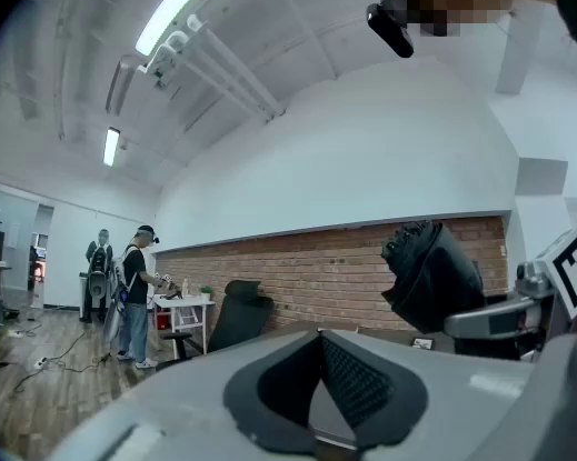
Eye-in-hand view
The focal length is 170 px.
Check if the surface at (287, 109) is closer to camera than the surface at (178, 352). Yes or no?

no

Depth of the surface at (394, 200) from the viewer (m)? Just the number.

0.82

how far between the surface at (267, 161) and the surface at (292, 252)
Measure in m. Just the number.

0.90

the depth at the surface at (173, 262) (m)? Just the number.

2.78

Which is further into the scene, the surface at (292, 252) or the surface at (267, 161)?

surface at (267, 161)

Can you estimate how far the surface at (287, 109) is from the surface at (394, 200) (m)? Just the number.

1.53

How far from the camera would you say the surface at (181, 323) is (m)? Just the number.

1.48

